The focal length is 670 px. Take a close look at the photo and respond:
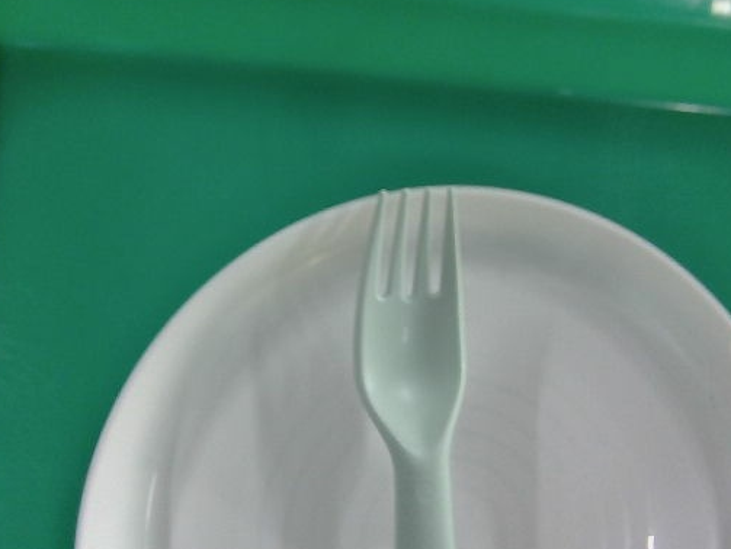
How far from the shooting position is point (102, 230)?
184 millimetres

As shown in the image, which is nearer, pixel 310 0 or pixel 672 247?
pixel 310 0

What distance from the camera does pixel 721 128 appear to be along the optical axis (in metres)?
0.19

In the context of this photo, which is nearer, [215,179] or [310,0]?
[310,0]

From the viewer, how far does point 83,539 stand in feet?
0.53

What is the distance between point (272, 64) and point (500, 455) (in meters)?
0.12

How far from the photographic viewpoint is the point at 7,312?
0.599ft

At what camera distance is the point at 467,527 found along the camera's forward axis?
18.2 centimetres

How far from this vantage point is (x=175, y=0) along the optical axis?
6.32 inches

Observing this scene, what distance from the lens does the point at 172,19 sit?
16.7cm

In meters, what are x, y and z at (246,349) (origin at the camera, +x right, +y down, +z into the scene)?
(-0.031, 0.020, 0.178)

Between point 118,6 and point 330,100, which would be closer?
point 118,6

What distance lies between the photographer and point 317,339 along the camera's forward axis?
0.18m

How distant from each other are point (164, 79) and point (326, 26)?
49 mm

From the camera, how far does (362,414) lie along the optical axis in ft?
0.59

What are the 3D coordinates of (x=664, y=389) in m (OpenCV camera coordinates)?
(0.081, 0.031, 0.182)

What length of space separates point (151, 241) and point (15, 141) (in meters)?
0.04

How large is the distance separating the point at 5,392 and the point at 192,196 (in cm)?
7.2

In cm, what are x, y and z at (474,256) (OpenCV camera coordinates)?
(2.9, -0.5, 17.9)

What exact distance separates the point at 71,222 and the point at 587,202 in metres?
0.14

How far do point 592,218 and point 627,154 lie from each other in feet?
0.11
